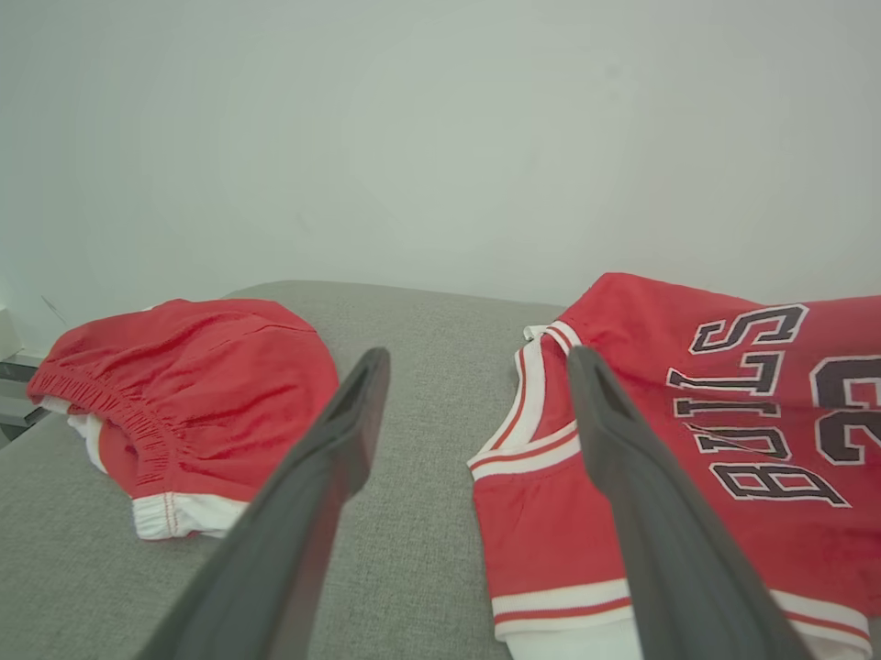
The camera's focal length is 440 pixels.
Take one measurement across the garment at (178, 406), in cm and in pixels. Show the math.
Real span ≈ 16.9 cm
Edges: (99, 469), (295, 315)
Apparent span = √((295 − 99)² + (469 − 315)²) = 249 px
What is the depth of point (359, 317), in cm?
42.0
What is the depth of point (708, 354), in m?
0.286
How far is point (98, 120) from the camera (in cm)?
58.8
